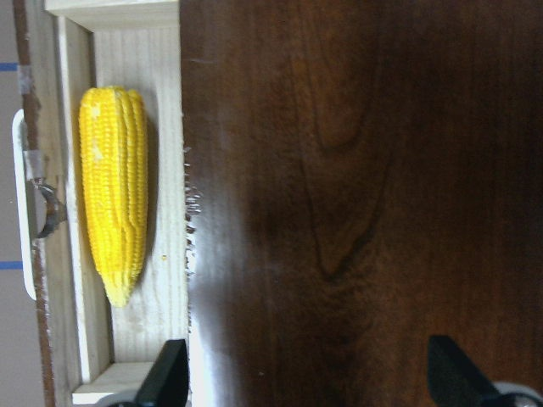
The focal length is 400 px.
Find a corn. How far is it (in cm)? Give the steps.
Pixel: (112, 114)
Edge pixels: (110, 86), (121, 306)
Size in the image = √((121 - 110)² + (306 - 86)²) = 220 px
True size ≈ 16.6 cm
Depth = focal length · true size / size in the image = 400 · 16.6 / 220 = 30.2 cm
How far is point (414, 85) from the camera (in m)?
0.227
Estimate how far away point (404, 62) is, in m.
0.226
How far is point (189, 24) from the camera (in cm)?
22.2
